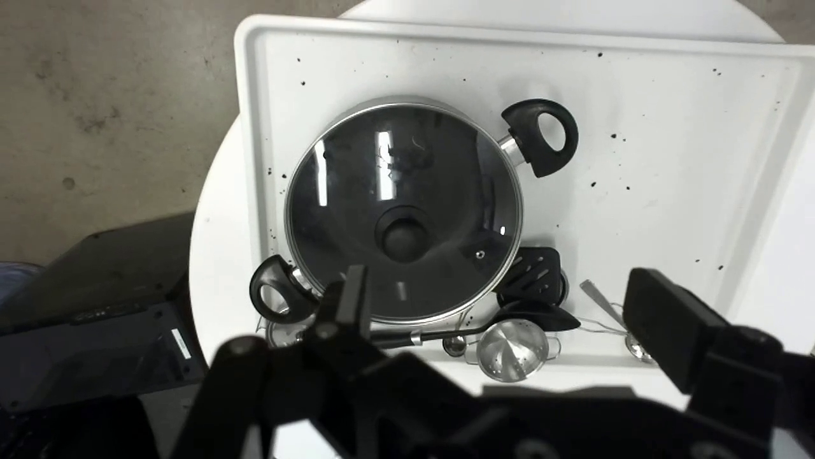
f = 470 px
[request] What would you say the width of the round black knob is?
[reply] 4.3 cm
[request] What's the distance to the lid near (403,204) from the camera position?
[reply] 47.9 cm
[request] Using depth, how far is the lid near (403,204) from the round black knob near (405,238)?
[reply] 4.9 cm
